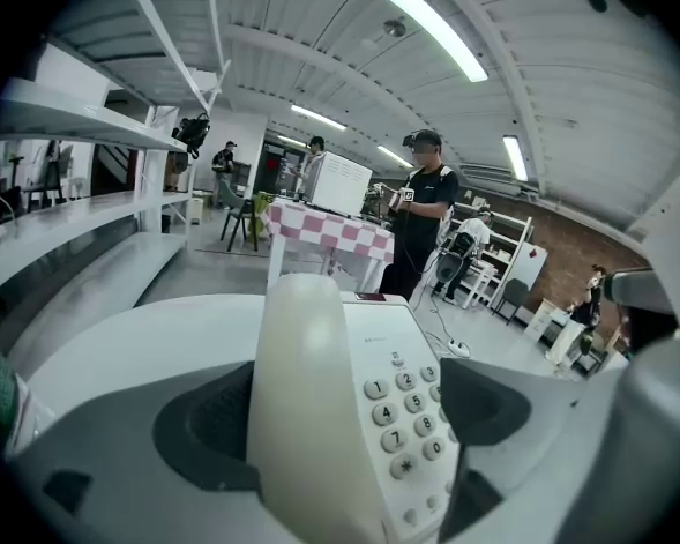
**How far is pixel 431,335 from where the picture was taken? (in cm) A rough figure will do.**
Approx. 149 cm

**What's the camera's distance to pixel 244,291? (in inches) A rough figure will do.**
Approx. 52 in

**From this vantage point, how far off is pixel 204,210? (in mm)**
Approx. 2851 mm

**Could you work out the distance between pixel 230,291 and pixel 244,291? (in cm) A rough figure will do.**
Approx. 11 cm

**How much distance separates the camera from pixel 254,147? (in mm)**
Approx. 4145 mm

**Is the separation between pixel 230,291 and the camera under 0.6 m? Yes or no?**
No

